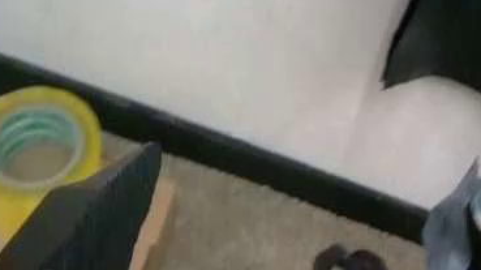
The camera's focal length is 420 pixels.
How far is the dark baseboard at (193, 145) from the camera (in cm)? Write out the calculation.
Actual size ~ 4.4 cm
Opposite edges: (189, 158), (200, 126)
Size in the image = sqrt((200 - 189)**2 + (158 - 126)**2) = 34 px
Distance from the camera = focal length * actual size / size in the image = 420 * 4.4 / 34 = 54.4 cm
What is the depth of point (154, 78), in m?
0.522
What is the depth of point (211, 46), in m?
0.488
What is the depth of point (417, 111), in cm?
51.0
